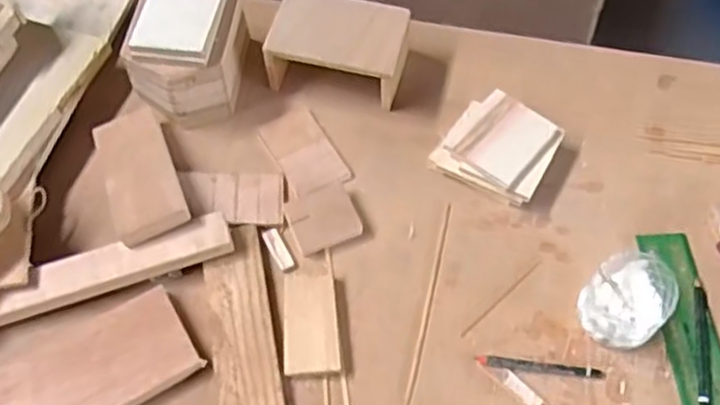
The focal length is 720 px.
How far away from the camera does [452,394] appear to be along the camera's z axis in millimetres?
590

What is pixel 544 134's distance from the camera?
2.214 feet

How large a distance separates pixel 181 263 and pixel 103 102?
226mm

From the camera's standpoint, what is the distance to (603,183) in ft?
2.262

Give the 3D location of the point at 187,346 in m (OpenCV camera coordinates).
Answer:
(-0.142, 0.119, 0.599)

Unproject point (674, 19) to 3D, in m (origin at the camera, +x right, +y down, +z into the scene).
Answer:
(0.472, -0.274, 1.060)

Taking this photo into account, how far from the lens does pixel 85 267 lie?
24.93 inches

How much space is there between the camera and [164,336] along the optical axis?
1.971 ft

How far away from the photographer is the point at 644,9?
1.059 m

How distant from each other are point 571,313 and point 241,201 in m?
0.316

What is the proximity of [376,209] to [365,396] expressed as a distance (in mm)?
177

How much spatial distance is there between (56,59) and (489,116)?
0.433m

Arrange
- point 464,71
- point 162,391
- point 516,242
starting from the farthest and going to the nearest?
1. point 464,71
2. point 516,242
3. point 162,391

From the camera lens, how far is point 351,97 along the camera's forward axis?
74.0cm

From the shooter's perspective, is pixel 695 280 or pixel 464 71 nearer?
pixel 695 280

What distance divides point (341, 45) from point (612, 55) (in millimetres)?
291

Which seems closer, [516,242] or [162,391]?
[162,391]

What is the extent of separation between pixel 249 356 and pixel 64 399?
0.148m

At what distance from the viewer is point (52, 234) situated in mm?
660

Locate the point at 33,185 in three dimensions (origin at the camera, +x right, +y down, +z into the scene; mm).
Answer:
(-301, -16, 674)

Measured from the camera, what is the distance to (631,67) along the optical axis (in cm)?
74.6

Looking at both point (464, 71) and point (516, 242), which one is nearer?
point (516, 242)

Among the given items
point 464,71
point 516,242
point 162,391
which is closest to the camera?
point 162,391
